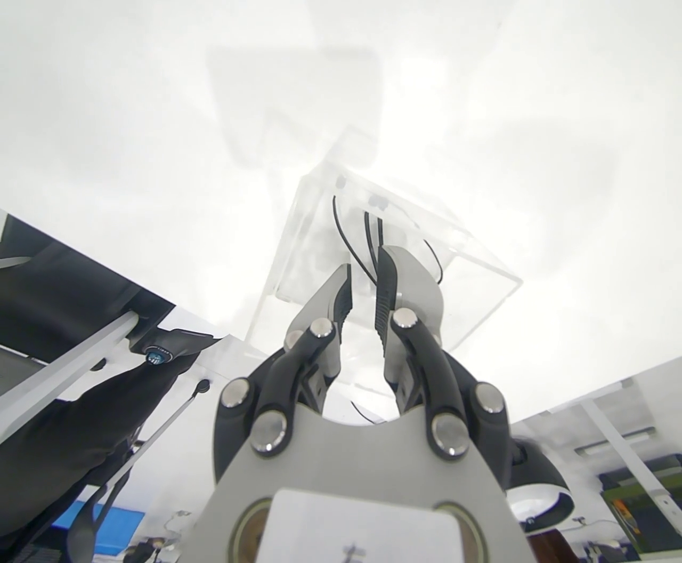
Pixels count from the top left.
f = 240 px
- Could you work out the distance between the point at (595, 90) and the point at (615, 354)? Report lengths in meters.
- 0.192 m
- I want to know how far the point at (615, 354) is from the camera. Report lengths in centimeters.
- 18.3 cm
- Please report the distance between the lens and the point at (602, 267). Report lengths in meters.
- 0.144 m
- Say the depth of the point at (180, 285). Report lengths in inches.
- 5.8 in
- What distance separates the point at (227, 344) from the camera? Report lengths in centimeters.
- 108.6 cm
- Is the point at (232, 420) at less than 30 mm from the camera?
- No
